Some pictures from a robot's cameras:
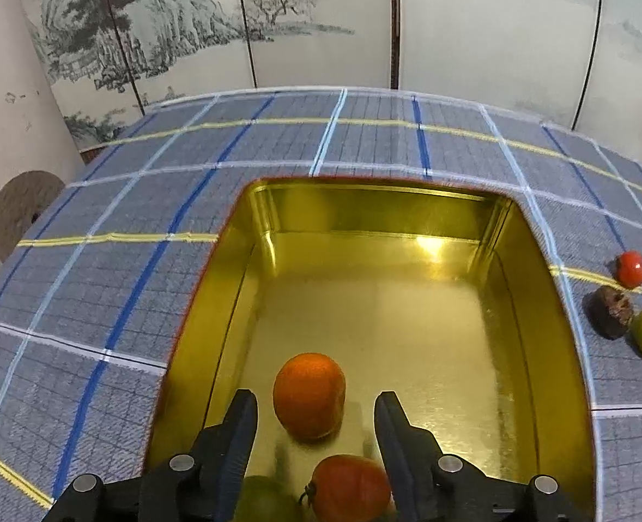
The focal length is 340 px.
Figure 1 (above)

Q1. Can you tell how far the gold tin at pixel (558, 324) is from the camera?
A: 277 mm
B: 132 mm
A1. B: 132 mm

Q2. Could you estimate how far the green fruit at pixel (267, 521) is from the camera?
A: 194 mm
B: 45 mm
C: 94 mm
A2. C: 94 mm

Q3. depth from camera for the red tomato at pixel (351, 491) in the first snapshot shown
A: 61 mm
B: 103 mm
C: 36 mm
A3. B: 103 mm

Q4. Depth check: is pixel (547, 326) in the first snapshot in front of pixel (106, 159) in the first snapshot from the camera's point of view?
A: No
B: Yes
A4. B: Yes

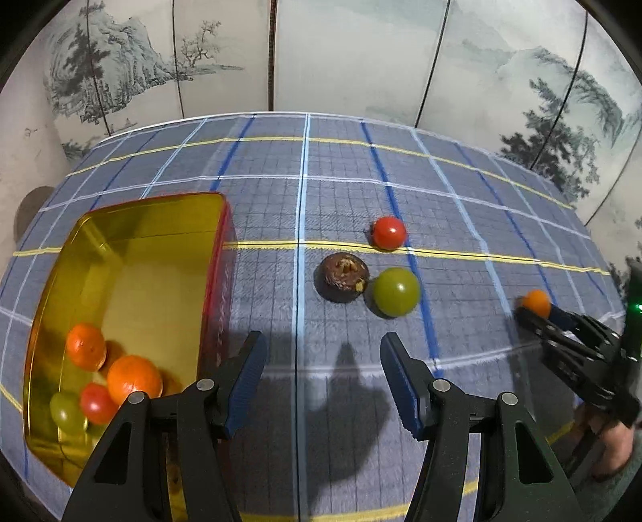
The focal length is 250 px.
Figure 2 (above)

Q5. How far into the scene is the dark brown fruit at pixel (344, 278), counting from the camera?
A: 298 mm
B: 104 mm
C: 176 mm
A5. C: 176 mm

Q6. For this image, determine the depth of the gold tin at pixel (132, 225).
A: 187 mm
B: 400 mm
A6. A: 187 mm

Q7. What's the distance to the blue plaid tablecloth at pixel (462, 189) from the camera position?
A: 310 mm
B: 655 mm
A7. A: 310 mm

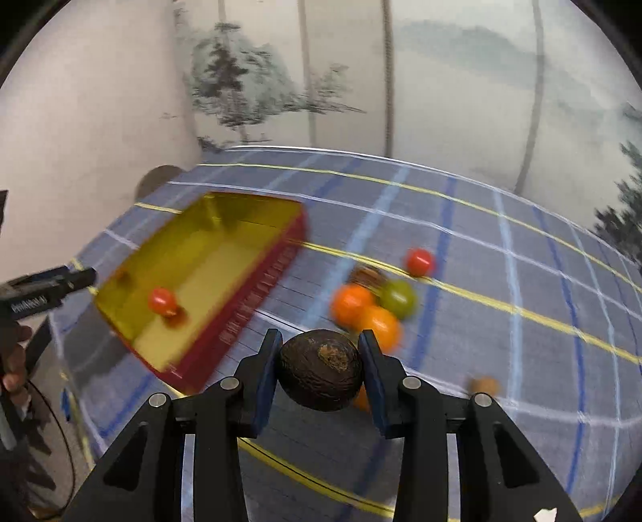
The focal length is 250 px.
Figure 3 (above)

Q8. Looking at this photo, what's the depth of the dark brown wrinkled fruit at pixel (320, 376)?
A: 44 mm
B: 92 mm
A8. B: 92 mm

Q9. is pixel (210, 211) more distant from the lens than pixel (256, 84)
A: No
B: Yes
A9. A: No

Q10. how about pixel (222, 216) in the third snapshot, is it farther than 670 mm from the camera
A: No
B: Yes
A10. A: No

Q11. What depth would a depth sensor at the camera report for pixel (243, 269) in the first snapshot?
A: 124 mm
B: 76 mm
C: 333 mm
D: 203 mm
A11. D: 203 mm

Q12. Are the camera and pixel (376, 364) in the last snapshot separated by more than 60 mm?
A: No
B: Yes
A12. B: Yes

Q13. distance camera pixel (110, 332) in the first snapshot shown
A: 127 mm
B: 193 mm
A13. B: 193 mm

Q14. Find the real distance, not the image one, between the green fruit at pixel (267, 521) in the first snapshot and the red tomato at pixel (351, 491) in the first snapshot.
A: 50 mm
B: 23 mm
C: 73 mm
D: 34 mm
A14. D: 34 mm

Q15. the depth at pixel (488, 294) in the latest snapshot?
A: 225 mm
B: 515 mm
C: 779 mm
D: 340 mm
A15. A: 225 mm

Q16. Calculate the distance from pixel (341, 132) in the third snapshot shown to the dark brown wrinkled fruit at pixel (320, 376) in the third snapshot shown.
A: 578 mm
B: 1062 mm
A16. B: 1062 mm

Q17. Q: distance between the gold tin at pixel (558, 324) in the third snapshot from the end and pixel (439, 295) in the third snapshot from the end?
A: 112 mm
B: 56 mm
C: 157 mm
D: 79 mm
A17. D: 79 mm

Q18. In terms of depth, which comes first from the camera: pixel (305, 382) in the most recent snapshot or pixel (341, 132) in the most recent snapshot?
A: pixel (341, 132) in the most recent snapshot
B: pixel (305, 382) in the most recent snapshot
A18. B: pixel (305, 382) in the most recent snapshot

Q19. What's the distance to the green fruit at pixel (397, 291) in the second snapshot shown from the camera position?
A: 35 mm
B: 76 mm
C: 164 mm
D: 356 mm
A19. C: 164 mm

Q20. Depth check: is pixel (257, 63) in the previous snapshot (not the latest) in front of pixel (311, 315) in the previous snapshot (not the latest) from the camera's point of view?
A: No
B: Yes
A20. A: No

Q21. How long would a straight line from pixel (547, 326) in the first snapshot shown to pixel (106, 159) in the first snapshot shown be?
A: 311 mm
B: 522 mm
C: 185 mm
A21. B: 522 mm

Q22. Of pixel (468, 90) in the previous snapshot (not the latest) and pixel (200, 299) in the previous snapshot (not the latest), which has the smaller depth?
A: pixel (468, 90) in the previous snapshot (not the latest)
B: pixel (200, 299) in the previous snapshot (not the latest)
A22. B: pixel (200, 299) in the previous snapshot (not the latest)

